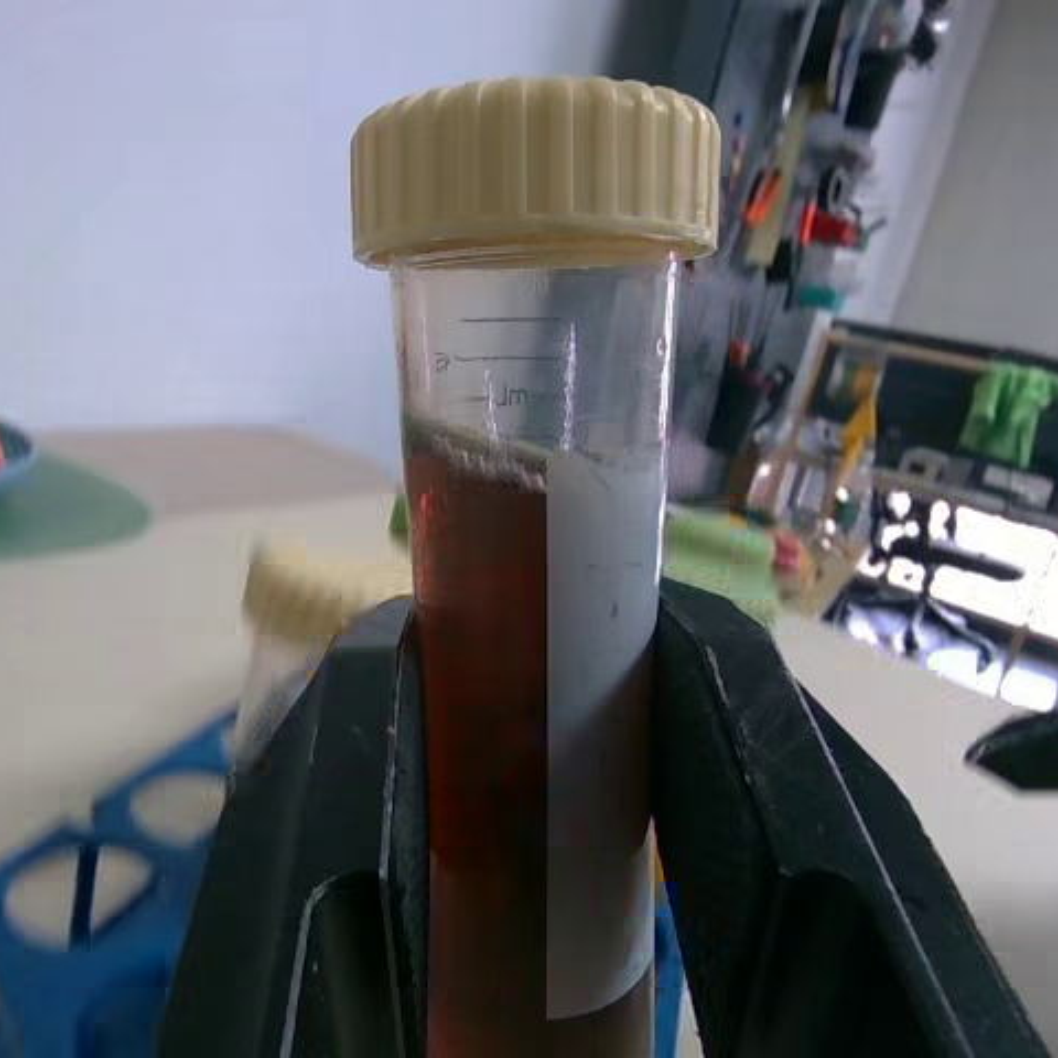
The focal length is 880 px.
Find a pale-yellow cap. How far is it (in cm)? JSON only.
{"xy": [532, 159], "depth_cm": 6.8}
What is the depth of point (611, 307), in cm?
7.5
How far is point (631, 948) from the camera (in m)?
0.088
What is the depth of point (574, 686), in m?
0.079
